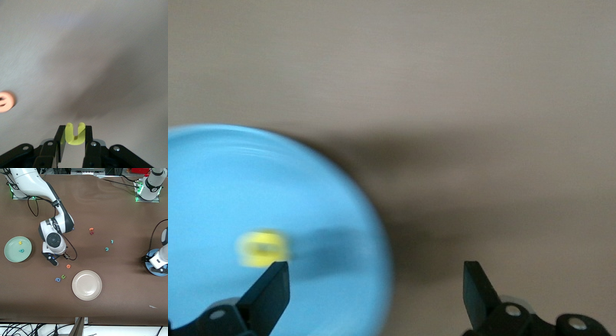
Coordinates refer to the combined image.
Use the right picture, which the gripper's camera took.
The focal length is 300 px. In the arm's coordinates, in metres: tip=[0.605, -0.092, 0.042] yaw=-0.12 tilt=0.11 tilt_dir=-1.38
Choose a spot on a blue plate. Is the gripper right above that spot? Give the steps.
Blue plate: at (194, 190)
Where the gripper would land: (378, 244)
Error right in the image ≈ -0.123 m
Error up in the image ≈ 0.035 m
Image right, in the arm's axes = (cos(yaw), sin(yaw)) = (cos(-0.12), sin(-0.12)) = (0.993, -0.120)
Image up, in the arm's axes = (-sin(yaw), cos(yaw)) = (0.120, 0.993)
Move = error right × image right + error up × image up = -0.123 × (0.993, -0.120) + 0.035 × (0.120, 0.993) = (-0.118, 0.050) m
Goal = tip + move = (0.605, -0.092) + (-0.118, 0.050) = (0.487, -0.042) m
Distance to move = √((-0.118)² + 0.050²) = 0.128 m
Lined up (within 0.02 m)? 0.128 ≥ 0.02, so no
